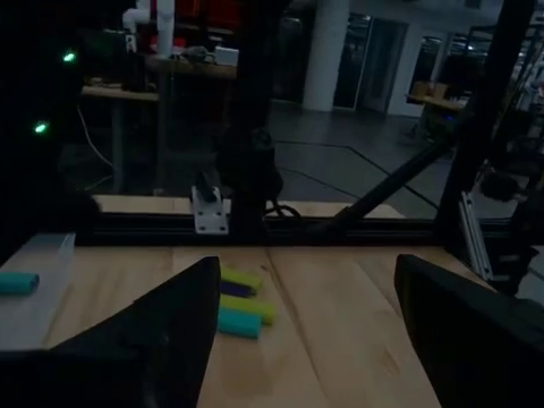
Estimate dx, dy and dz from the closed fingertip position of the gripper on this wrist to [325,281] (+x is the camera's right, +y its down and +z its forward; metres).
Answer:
(0.063, 0.088, 0.401)

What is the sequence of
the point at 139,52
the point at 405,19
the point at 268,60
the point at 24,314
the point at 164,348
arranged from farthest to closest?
the point at 405,19 → the point at 139,52 → the point at 268,60 → the point at 24,314 → the point at 164,348

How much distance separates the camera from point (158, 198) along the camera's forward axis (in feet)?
2.232

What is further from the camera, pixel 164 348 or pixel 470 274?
pixel 470 274

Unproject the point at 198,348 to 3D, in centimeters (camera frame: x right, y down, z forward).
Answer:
(-1.7, 3.3, 8.3)

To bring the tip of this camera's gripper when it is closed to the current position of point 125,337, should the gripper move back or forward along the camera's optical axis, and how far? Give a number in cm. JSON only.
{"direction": "back", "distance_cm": 4.8}

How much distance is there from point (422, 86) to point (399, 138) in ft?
2.766

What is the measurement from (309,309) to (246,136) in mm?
244

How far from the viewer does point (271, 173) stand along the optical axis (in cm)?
54.0

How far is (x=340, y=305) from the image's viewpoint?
1.525 ft

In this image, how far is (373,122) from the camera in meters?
5.277

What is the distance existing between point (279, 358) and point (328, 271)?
0.190 m

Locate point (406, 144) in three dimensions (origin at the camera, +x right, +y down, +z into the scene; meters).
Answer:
(1.744, -0.771, 4.735)

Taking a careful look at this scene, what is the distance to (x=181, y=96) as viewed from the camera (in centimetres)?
258.5

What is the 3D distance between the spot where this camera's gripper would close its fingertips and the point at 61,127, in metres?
0.262

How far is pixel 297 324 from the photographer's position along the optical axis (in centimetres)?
42.2

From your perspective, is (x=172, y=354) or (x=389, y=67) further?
(x=389, y=67)

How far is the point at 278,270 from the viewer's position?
20.56 inches

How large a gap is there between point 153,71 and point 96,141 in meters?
0.839

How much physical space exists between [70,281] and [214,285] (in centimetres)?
41.7

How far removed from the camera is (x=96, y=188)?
2560 millimetres

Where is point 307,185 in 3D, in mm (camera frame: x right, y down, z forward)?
(299, -155, 3068)

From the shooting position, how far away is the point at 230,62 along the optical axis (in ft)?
7.824

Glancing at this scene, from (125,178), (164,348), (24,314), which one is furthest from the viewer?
(125,178)

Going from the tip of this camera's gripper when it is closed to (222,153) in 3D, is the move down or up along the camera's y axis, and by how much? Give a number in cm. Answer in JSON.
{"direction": "up", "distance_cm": 9.1}

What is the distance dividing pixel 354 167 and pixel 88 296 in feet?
11.290

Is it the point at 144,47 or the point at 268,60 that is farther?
the point at 144,47
